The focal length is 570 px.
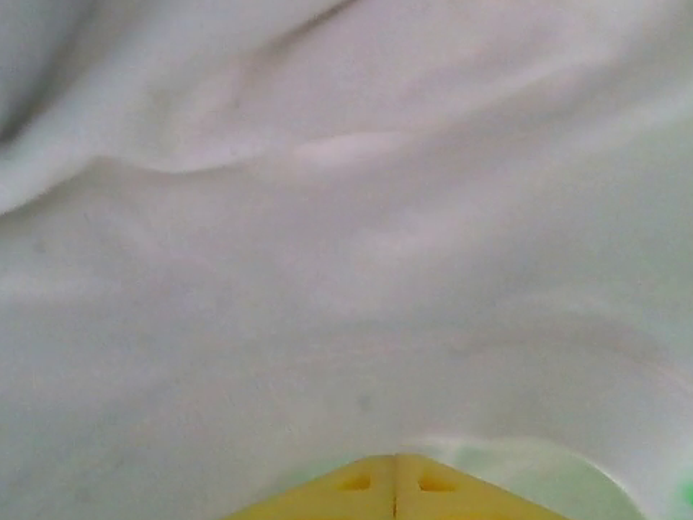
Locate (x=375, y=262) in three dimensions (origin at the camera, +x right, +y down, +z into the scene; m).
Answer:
(0.007, 0.001, 0.125)

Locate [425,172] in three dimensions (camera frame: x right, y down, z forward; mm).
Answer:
(17, -19, 123)

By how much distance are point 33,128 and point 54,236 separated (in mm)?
20

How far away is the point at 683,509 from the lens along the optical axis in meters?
0.106

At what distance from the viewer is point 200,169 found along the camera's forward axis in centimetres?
11.9

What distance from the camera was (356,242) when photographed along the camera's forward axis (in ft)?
0.412

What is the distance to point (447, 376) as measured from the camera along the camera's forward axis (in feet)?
0.387

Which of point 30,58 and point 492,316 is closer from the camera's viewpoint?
point 30,58

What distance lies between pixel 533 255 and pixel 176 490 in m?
0.088

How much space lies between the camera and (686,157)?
0.377 feet

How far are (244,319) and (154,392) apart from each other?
0.023 metres

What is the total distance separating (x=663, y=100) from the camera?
0.115 metres

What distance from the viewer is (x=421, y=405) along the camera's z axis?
4.59 inches

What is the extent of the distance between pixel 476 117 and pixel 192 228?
0.064 m

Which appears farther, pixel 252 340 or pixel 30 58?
pixel 252 340

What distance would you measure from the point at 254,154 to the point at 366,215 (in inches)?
1.07

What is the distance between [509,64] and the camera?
115 mm

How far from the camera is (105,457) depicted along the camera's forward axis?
0.371 ft

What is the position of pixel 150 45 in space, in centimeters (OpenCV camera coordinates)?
(-3.3, -3.6, 9.8)

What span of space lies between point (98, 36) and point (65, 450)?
0.253 ft
